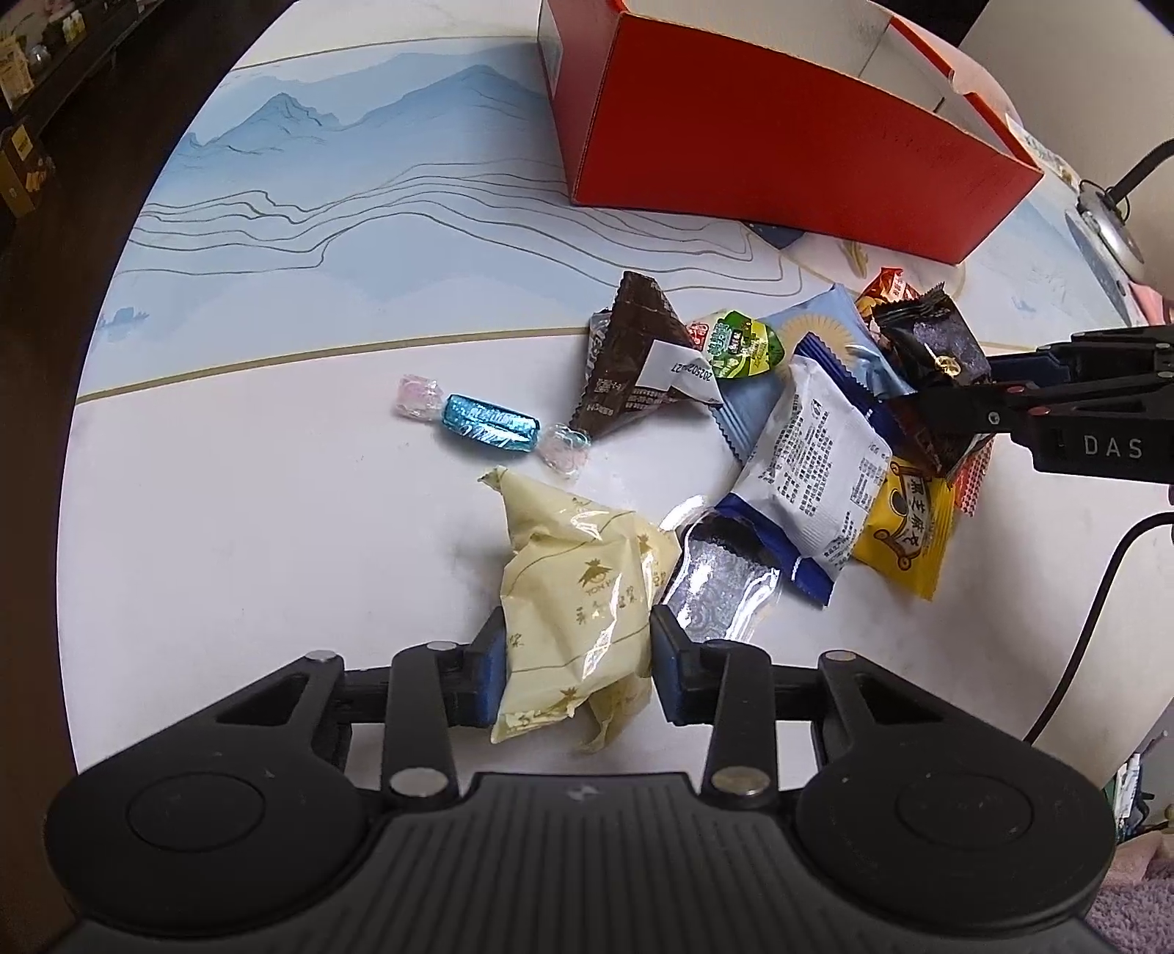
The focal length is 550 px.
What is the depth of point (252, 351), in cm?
19.1
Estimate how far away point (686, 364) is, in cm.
18.8
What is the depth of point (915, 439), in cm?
20.0
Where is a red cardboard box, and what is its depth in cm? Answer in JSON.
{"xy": [800, 114], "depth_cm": 18.8}
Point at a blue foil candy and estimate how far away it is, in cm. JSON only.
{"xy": [495, 425], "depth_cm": 18.4}
